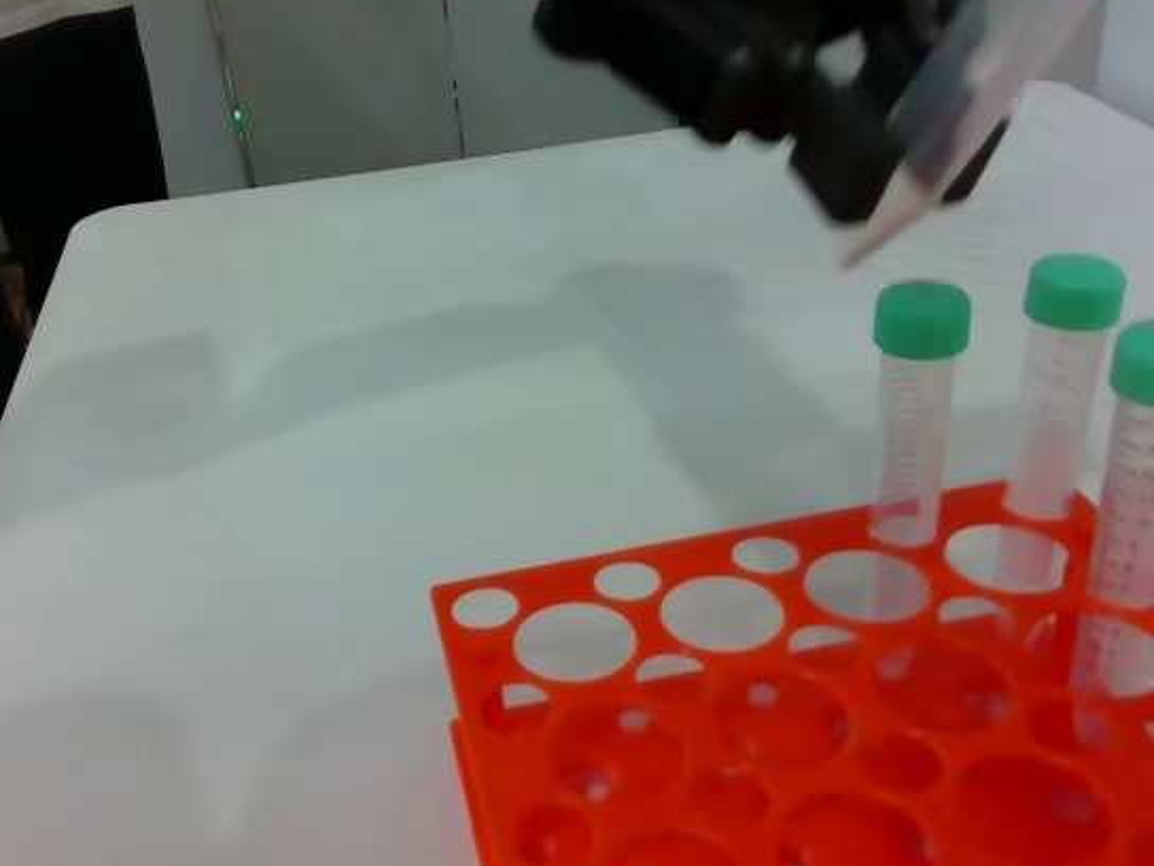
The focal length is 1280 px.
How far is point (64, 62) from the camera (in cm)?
127.9
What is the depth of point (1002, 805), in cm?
26.2
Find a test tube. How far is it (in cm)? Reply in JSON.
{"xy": [921, 317], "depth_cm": 28.8}
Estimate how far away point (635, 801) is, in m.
0.27
